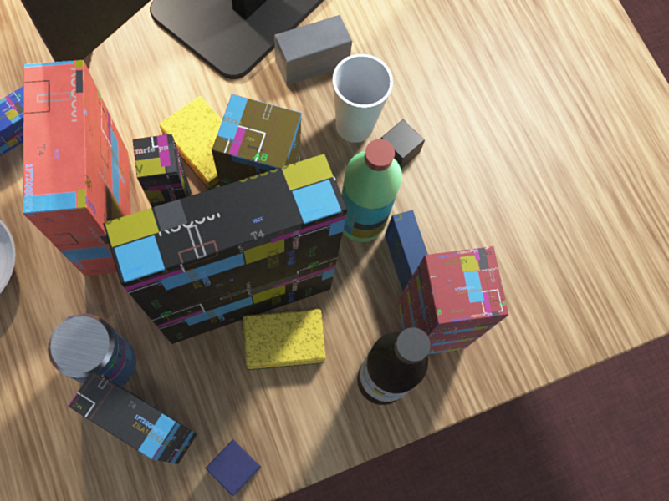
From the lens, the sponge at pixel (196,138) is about 91.7 centimeters away.
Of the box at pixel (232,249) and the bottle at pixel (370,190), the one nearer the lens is the box.
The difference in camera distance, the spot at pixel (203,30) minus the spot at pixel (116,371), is 20.1 centimeters.
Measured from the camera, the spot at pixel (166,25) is 98.6 centimeters away.
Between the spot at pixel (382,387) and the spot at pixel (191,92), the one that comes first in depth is the spot at pixel (382,387).
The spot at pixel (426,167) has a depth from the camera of 95.6 centimeters.
